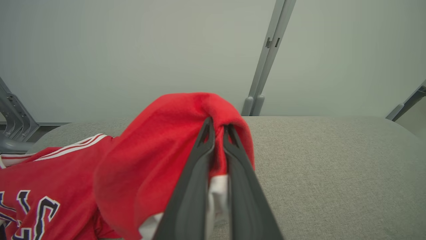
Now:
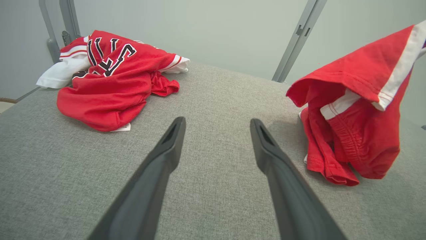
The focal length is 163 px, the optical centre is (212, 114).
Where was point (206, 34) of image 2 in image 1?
[166, 66]
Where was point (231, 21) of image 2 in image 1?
[190, 47]
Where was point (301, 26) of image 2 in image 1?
[269, 39]
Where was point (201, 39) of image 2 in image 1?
[161, 72]
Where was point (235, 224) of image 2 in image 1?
out of view
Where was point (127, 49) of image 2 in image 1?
[45, 206]
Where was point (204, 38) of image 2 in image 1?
[164, 71]
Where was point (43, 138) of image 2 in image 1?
out of view
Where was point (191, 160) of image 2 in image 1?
out of view
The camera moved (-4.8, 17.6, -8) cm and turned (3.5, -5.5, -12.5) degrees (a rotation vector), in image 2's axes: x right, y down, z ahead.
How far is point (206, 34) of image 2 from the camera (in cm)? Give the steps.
Match in image 1: (166, 66)
Lens distortion: small
With the camera's turn undone = (166, 66) rotated by (-3.5, 5.5, 12.5) degrees = (193, 71)
Parallax in y = 71 - 34 = 37 px
Pixels from centre = 71 - 114 = -43 px
Depth = (focal length * move down - pixels from centre * move ahead) / parallax = (163 * 17.6 - (-43) * (-8)) / 37 = (2868.8 - 344) / 37 = 2524.8 / 37 = 68.2 cm
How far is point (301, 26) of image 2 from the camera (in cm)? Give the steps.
Match in image 1: (269, 39)
Lens distortion: small
With the camera's turn undone = (269, 39) rotated by (-3.5, 5.5, 12.5) degrees = (300, 64)
Parallax in y = 64 - 26 = 38 px
Pixels from centre = 64 - 114 = -50 px
Depth = (focal length * move down - pixels from centre * move ahead) / parallax = (163 * 17.6 - (-50) * (-8)) / 38 = (2868.8 - 400) / 38 = 2468.8 / 38 = 65.0 cm
